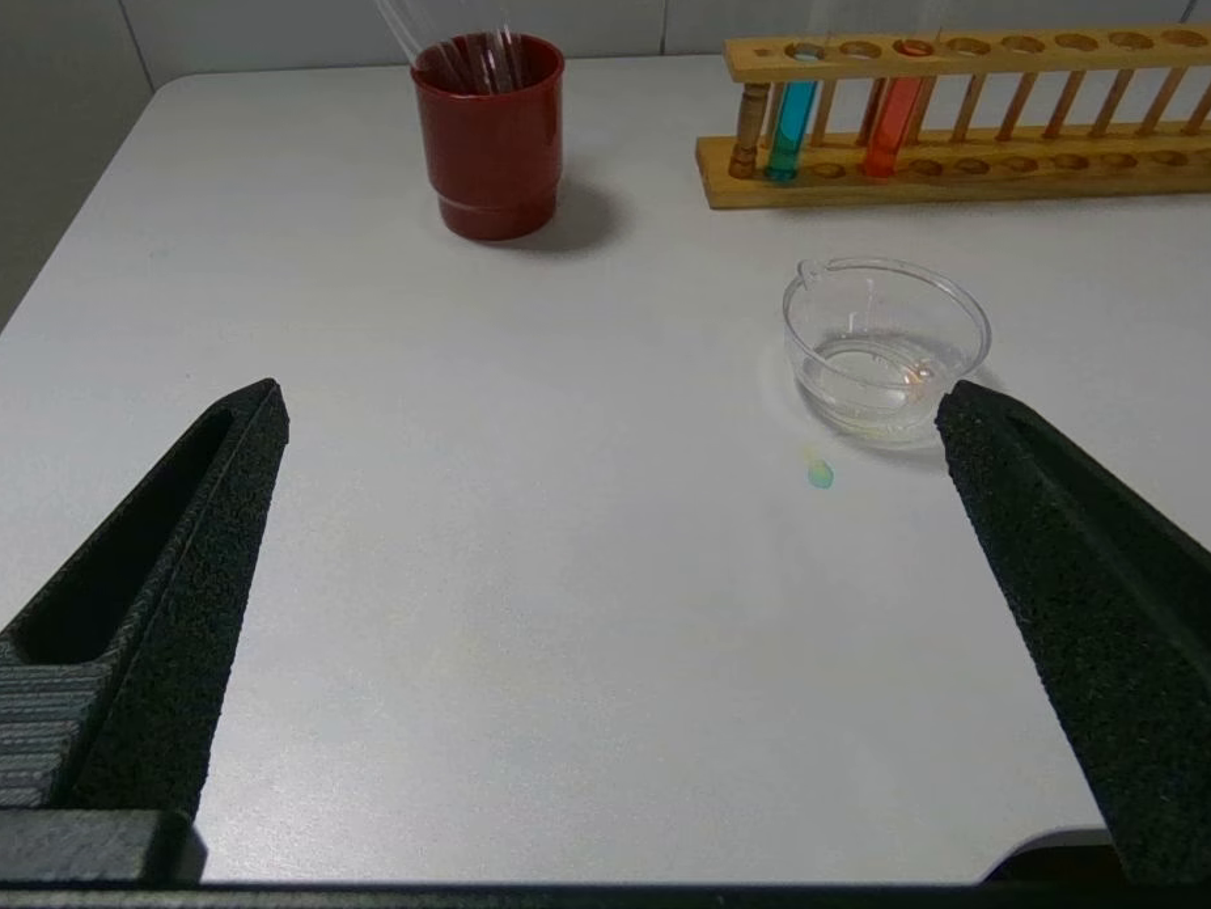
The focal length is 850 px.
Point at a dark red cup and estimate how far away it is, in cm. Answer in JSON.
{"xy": [491, 131], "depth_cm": 43.6}
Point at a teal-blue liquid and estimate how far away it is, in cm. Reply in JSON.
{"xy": [799, 92], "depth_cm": 46.3}
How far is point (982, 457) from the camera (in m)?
0.113
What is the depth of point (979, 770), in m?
0.277
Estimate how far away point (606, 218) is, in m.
0.498
